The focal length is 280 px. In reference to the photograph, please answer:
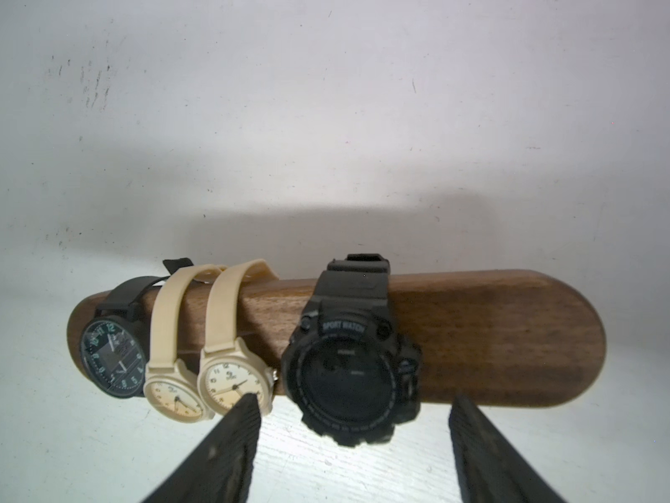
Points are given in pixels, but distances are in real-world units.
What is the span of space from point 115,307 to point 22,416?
25.1cm

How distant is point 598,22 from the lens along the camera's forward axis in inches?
7.32

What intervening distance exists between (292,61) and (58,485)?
1.305 ft

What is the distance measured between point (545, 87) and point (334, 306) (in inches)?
8.37

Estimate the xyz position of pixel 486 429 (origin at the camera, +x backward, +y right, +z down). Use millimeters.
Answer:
(-74, 41, 45)

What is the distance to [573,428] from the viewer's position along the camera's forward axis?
6.26 inches

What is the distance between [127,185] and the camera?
11.27 inches

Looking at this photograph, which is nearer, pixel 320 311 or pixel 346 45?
pixel 320 311

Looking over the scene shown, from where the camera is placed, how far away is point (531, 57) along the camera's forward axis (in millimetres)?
195

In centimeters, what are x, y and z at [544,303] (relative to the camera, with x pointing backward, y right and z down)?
(-10.2, 7.9, 1.8)

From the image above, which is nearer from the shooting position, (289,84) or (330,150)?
(330,150)

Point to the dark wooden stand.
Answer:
[489,340]

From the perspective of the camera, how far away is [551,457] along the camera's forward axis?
0.160m

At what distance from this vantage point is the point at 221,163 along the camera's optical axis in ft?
0.844

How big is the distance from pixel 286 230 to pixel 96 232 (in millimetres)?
202

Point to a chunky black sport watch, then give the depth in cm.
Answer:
(348, 378), 10.7 cm

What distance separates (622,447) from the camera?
15.1 centimetres

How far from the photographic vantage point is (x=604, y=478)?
15.2 cm

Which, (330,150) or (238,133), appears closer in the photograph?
(330,150)
